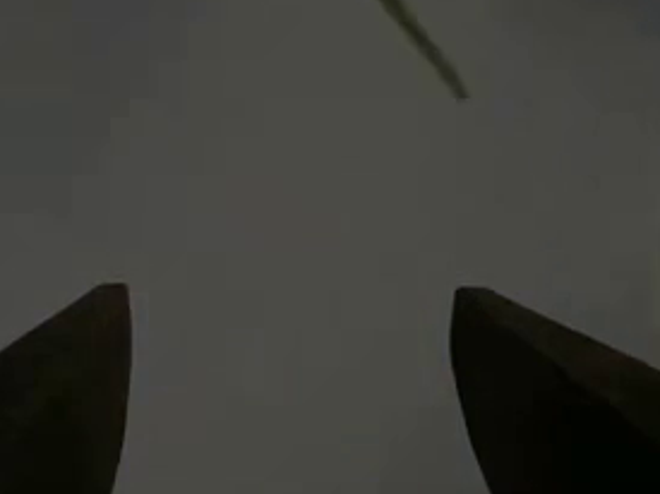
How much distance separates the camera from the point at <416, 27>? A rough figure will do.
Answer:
48 centimetres.
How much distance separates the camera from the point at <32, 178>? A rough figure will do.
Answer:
30 centimetres.
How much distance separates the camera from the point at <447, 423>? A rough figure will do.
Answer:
42 centimetres.
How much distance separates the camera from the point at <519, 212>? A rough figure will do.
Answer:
50 centimetres.
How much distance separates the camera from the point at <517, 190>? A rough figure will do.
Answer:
50 centimetres.
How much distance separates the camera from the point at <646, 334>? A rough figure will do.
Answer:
55 centimetres.
